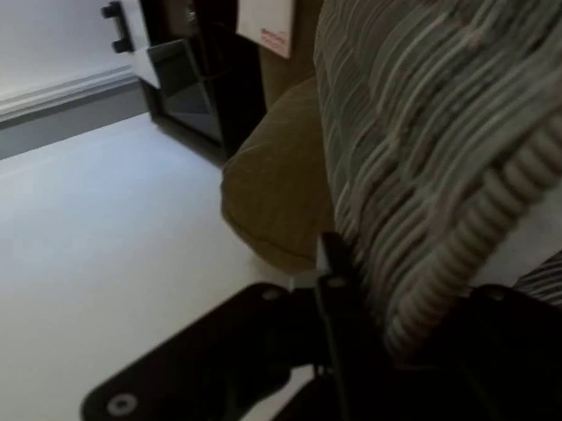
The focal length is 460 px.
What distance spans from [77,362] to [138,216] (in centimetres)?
41.4

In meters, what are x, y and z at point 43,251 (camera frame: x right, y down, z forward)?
(-0.505, 0.087, 0.951)

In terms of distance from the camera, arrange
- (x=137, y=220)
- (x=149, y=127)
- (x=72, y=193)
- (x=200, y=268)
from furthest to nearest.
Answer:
(x=149, y=127) > (x=72, y=193) > (x=137, y=220) > (x=200, y=268)

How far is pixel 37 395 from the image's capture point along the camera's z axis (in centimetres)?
64.7

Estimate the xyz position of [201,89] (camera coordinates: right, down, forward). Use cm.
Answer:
(-19.2, -29.0, 109.5)

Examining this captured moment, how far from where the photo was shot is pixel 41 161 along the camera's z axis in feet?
4.371

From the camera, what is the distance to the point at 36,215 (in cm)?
107.6

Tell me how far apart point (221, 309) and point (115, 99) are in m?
1.624

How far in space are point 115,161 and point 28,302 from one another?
0.566 m

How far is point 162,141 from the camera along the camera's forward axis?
1.379 m

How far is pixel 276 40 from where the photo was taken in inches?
27.58

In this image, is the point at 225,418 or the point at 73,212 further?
the point at 73,212

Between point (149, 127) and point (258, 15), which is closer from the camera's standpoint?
point (258, 15)

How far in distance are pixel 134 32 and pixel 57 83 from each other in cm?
45.0

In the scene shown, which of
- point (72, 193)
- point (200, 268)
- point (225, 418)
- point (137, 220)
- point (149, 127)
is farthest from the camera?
point (149, 127)

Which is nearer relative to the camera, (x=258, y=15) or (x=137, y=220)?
(x=258, y=15)

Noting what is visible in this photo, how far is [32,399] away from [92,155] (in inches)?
33.31

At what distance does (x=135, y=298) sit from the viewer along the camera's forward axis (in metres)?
0.811

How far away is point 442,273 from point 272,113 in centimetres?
62.5

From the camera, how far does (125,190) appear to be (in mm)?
1151

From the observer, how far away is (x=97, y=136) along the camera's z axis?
1.451 metres

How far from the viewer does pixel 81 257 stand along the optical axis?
0.925m

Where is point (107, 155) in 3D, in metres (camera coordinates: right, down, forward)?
(-0.512, -0.163, 1.330)
